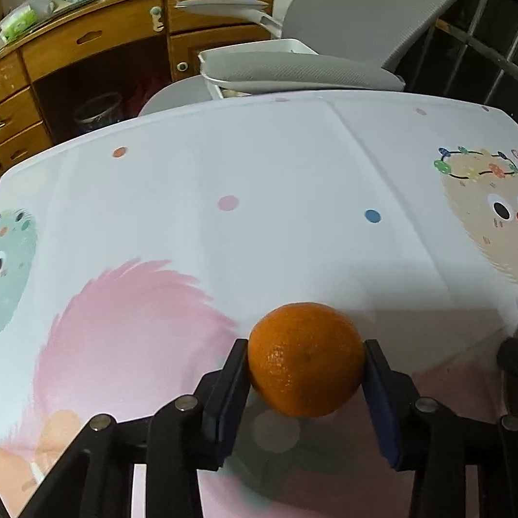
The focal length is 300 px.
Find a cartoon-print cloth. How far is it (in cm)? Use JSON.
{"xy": [255, 177], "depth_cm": 18.7}
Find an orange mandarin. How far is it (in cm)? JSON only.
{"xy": [306, 359], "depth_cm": 9.3}
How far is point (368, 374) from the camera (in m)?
0.101
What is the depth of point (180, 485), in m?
0.045
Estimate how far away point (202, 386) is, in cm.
8.6
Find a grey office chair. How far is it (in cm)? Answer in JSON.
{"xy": [304, 66], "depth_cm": 24.5}
